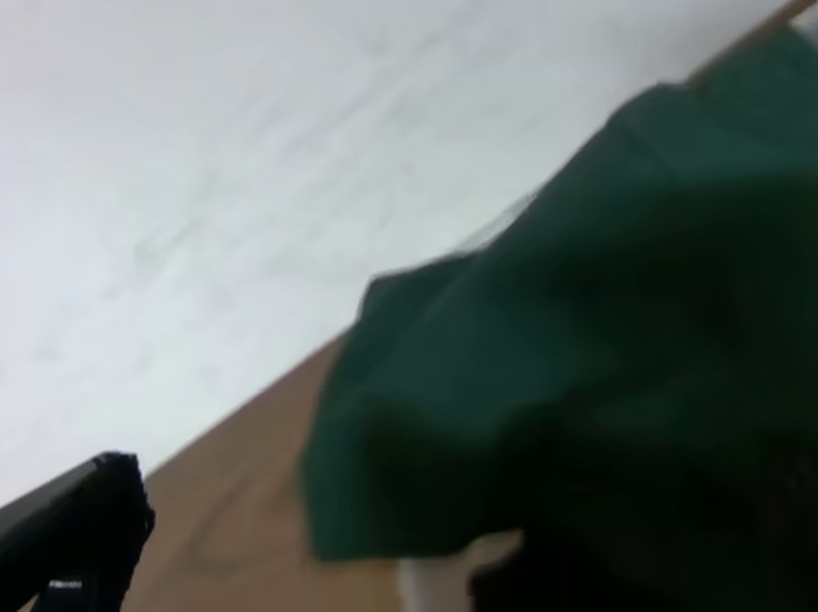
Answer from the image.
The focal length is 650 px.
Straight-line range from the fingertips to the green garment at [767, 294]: 9.9 centimeters.
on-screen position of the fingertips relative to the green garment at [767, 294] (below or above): Below.
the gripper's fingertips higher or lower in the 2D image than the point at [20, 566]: Higher.
